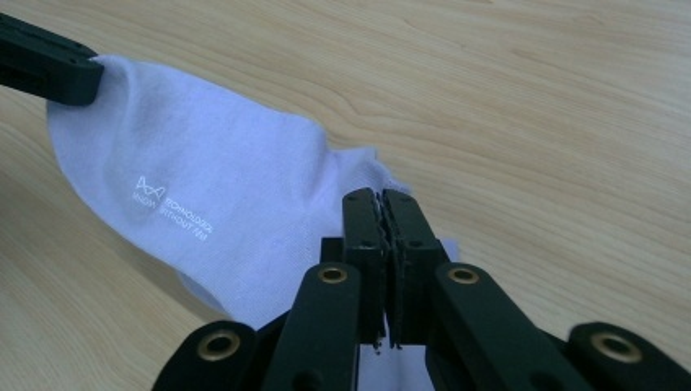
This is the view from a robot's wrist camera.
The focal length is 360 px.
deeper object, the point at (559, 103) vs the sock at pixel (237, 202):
the point at (559, 103)
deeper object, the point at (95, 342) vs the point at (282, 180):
the point at (95, 342)
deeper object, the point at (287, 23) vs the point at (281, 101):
the point at (287, 23)
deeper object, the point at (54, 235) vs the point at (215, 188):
the point at (54, 235)
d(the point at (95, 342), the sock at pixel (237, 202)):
12 cm
